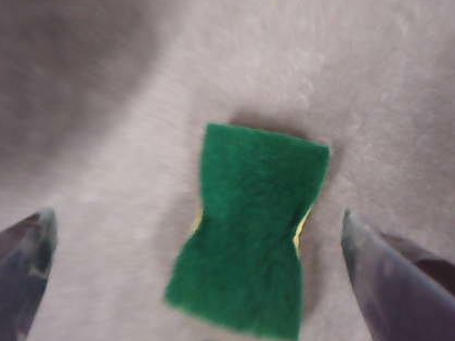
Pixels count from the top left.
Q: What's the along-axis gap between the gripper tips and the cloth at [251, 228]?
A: Estimated 9.8 cm.
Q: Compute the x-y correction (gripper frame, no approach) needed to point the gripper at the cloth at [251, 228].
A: Shift 2.7 cm to the right and 6.7 cm down.
